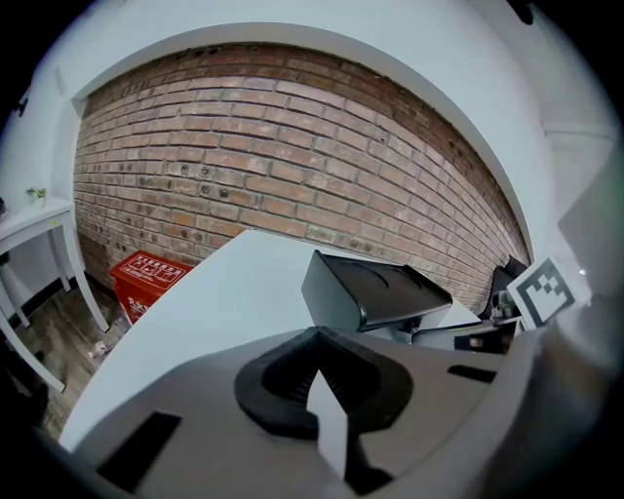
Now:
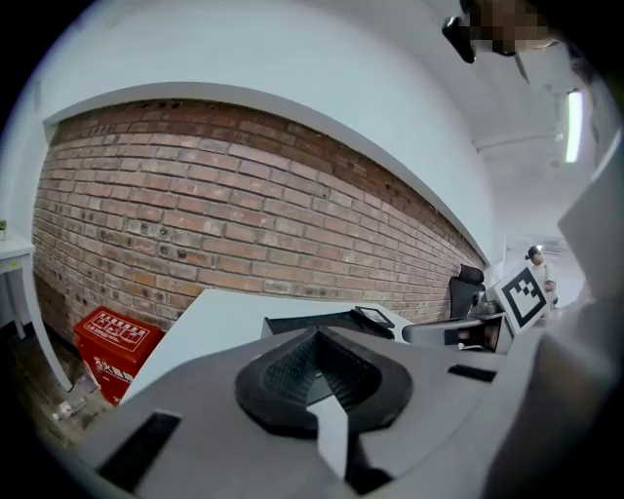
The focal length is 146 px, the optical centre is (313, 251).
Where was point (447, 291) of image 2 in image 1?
[489, 280]
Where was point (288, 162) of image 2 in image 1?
[342, 100]
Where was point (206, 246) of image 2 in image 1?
[249, 184]
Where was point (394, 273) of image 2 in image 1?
[445, 243]
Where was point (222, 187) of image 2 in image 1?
[269, 124]
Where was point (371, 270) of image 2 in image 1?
[423, 234]
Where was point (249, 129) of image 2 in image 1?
[298, 66]
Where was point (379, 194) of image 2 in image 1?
[442, 150]
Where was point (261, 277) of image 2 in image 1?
[306, 221]
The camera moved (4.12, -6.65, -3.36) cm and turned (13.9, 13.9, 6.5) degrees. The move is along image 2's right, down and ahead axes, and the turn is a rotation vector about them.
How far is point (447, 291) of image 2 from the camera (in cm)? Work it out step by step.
Match in image 1: (489, 280)
Lens distortion: too large to triangulate
Estimated depth ≈ 110.4 cm
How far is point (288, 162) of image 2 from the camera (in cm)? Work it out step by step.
Match in image 1: (342, 100)
Lens distortion: too large to triangulate
Estimated depth ≈ 50.8 cm
